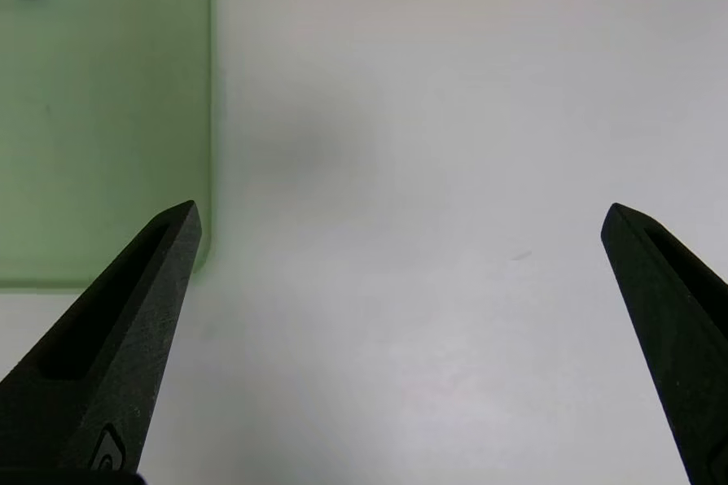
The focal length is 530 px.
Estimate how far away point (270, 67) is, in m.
0.341
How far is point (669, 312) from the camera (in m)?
0.092
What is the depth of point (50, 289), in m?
0.336
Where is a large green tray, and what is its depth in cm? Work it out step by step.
Pixel: (76, 95)
Edge pixels: (19, 0), (19, 287)
Span in the image = 287 - 0 = 287 px
True span: about 18.2 cm
Depth = focal length * true span / span in the image = 530 * 18.2 / 287 = 33.6 cm
